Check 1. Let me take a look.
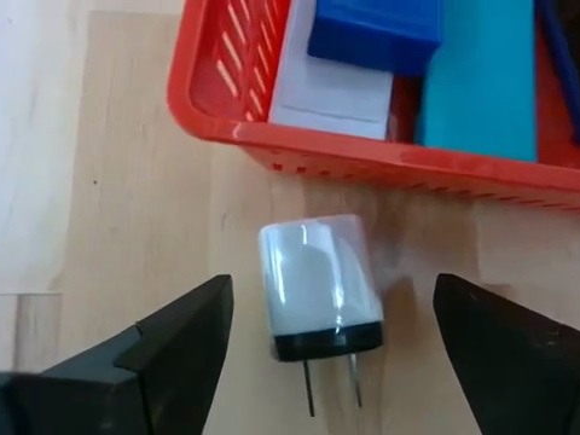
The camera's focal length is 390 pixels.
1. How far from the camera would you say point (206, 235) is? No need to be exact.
12 cm
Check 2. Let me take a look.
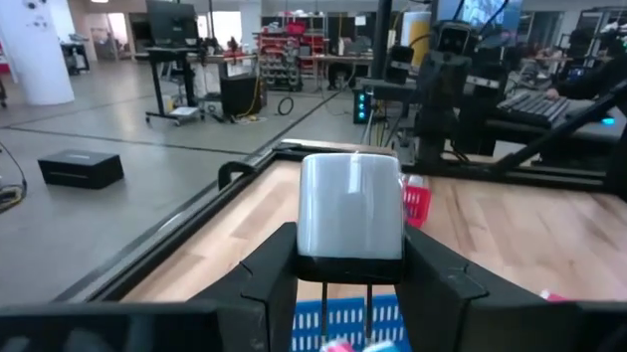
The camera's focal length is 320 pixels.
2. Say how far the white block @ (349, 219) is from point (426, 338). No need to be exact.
3 cm
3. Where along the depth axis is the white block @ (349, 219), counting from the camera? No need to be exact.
8 cm
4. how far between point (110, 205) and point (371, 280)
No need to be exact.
262 cm
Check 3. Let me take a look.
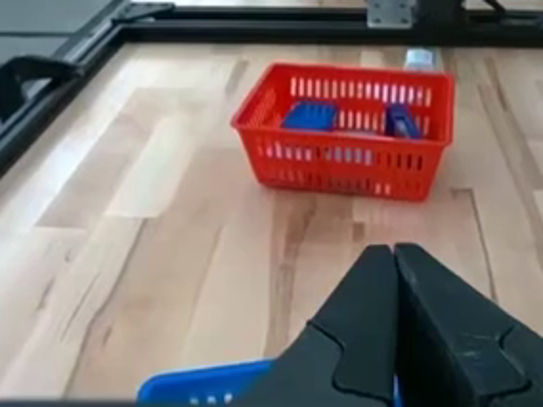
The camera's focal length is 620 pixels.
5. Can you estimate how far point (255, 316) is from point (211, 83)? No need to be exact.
32 cm
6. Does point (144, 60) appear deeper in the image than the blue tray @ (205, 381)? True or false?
true
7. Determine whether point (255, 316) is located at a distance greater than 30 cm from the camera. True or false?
true
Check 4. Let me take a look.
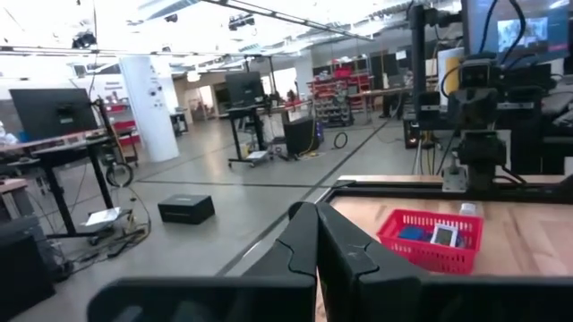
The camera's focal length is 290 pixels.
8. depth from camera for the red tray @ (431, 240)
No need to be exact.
47 cm
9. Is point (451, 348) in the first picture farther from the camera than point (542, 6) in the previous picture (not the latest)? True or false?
false
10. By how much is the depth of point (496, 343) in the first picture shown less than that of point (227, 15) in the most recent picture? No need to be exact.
527 cm
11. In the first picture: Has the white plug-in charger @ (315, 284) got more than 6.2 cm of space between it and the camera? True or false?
true
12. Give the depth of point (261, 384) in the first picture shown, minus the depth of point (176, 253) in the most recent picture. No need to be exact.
-226 cm
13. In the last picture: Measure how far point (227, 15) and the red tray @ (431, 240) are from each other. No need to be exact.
582 cm
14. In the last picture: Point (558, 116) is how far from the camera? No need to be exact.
83 cm
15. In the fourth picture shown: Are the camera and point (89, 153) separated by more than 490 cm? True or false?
false
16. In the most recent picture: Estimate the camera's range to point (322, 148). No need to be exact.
488 cm
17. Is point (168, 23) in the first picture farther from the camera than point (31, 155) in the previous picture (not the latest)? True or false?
false
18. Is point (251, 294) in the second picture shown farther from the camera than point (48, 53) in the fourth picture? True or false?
false
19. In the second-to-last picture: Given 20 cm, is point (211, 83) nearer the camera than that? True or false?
false
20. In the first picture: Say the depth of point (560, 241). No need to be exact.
12 cm
